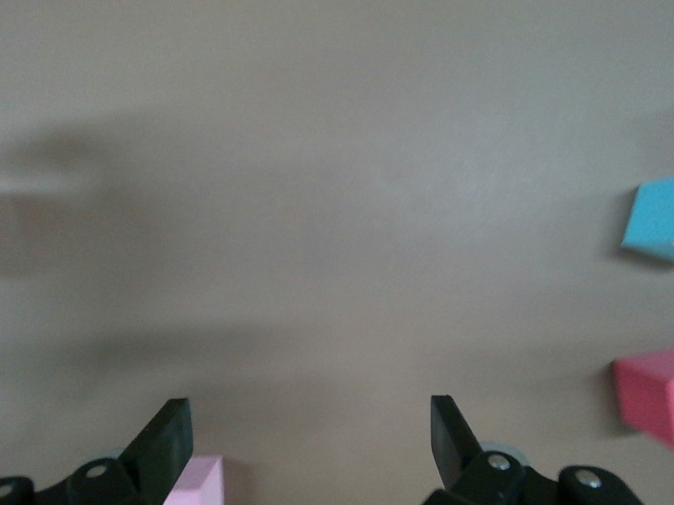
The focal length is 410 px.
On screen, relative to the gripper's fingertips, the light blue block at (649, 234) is higher.
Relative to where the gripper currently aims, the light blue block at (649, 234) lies 11 inches to the right and 2 inches up.
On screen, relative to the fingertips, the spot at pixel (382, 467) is lower.
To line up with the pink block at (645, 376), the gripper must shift right.
